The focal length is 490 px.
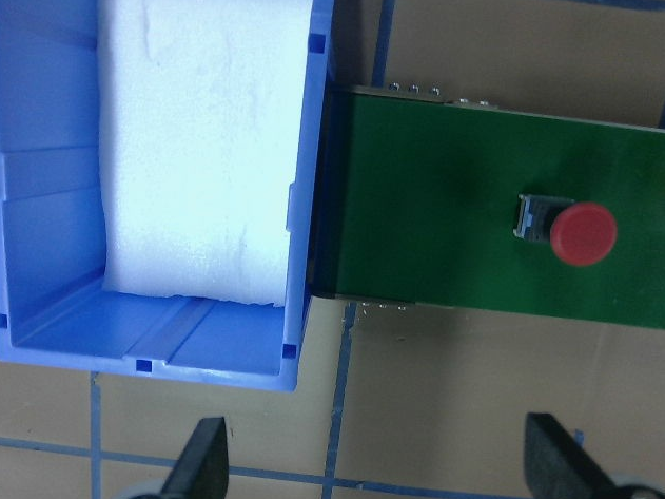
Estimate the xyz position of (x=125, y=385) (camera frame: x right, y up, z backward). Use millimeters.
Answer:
(-204, -134, -482)

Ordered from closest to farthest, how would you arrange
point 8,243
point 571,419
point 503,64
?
point 8,243
point 503,64
point 571,419

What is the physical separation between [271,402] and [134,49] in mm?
335

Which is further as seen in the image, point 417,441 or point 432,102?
point 417,441

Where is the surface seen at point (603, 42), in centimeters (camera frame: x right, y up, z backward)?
(22.1, 16.8, -39.7)

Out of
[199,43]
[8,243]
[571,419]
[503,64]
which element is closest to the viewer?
[8,243]

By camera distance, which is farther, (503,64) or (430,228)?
(503,64)

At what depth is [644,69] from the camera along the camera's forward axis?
40.1 centimetres

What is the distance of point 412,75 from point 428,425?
0.328 m

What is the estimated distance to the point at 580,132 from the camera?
13.49 inches

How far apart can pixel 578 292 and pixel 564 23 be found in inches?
8.53

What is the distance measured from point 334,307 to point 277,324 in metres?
0.076

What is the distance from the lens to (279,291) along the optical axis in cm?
41.9

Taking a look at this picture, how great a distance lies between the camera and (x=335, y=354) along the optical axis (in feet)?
1.533

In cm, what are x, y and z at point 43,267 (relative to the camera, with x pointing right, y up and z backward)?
(-20.5, -1.3, -34.7)

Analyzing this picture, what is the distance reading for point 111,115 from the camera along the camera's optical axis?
38.6 cm

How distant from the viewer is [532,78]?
40.5cm

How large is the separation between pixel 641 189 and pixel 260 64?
0.295m

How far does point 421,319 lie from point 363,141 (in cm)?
18.9

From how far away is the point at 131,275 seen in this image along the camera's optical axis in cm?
41.7

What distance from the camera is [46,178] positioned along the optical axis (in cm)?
33.9

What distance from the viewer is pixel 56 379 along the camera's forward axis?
483mm

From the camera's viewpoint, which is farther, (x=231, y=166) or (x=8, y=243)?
(x=231, y=166)
